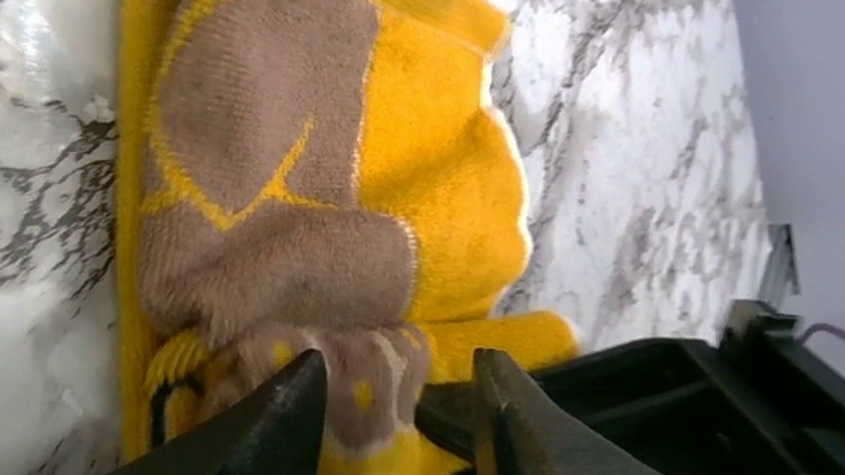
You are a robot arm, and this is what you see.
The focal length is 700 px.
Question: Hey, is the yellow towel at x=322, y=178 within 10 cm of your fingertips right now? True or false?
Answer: true

